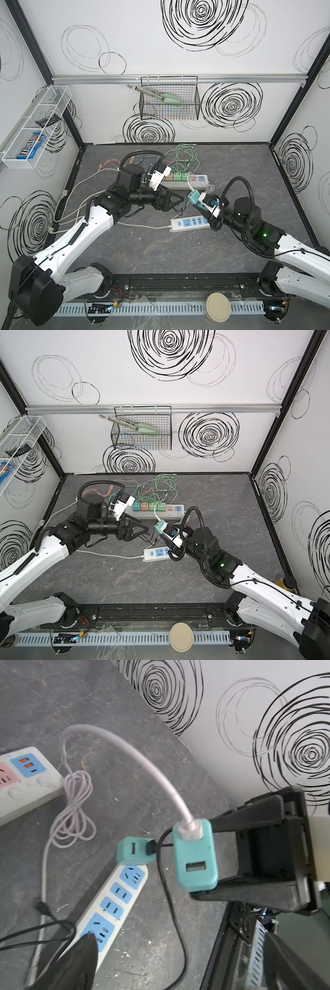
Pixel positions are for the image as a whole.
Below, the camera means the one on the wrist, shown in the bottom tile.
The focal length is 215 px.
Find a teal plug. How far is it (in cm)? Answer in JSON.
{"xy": [194, 858], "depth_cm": 13.1}
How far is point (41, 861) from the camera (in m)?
0.30
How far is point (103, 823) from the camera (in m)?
0.39
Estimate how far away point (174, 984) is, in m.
0.34
